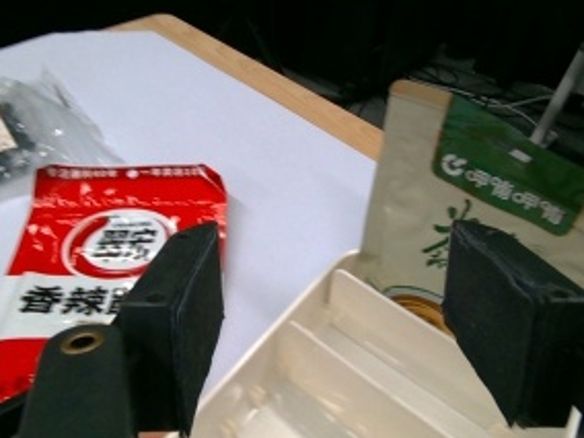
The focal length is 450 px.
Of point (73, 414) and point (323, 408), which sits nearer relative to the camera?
point (73, 414)

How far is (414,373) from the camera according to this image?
27.8cm

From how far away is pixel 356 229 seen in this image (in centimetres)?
38.7

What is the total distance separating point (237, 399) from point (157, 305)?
201 millimetres

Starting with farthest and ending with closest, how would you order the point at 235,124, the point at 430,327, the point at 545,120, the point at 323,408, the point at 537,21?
the point at 537,21 > the point at 545,120 > the point at 235,124 > the point at 323,408 > the point at 430,327

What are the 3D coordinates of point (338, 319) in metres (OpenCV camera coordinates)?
(0.031, 0.068, 0.301)

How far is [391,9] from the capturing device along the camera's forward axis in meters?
1.54

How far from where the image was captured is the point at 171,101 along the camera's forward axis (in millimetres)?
502

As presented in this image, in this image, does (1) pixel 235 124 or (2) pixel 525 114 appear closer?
(1) pixel 235 124

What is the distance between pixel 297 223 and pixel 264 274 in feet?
0.20

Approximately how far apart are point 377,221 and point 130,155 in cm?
26.8

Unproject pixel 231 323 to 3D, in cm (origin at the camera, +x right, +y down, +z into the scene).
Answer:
(-4.2, 7.3, 31.2)

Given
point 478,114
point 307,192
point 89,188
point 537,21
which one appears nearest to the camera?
point 478,114

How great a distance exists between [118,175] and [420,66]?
1.95 metres

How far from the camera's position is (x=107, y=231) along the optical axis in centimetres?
34.8

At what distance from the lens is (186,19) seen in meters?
1.47

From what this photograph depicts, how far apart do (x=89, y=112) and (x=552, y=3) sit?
187.2 cm

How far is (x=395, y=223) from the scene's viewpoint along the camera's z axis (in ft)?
0.87

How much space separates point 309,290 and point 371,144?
27.6 centimetres

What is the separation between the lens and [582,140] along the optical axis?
1.73 metres

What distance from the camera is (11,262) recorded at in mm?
332

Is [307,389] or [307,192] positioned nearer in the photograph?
[307,389]

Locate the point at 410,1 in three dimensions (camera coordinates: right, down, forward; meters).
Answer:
(0.421, -0.776, 1.586)
